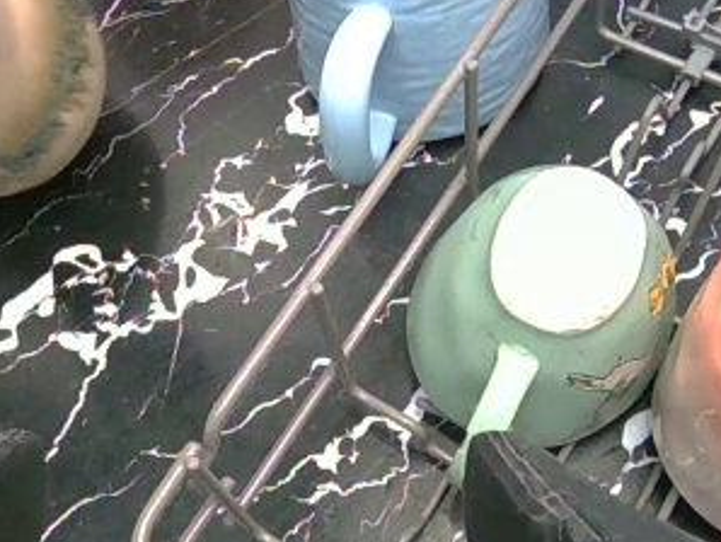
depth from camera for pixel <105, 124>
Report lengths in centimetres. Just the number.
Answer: 41.3
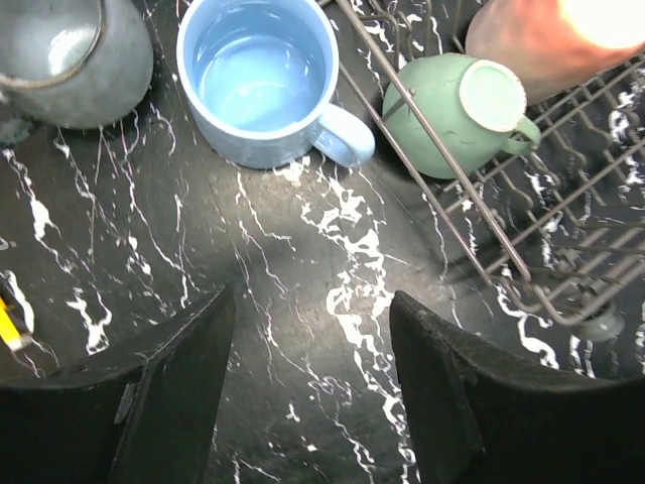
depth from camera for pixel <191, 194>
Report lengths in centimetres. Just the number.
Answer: 30.1
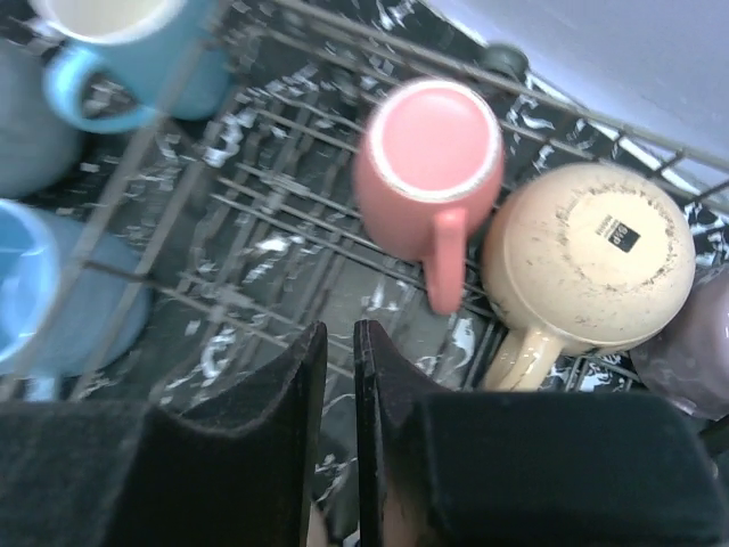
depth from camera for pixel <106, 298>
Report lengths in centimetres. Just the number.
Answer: 25.8
